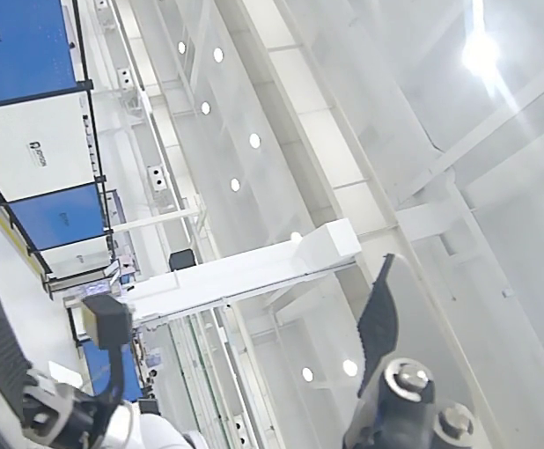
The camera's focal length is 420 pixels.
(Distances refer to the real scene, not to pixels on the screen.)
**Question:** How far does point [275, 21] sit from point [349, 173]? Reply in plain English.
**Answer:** My estimate is 394 centimetres.

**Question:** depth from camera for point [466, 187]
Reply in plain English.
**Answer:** 907 centimetres or so.

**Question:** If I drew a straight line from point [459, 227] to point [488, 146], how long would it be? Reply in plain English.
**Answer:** Straight line: 179 centimetres.

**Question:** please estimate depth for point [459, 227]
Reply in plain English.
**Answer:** Around 942 centimetres.

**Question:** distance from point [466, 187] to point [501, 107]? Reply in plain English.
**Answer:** Estimated: 173 centimetres.

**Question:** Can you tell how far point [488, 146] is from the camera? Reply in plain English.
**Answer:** 839 centimetres, roughly.

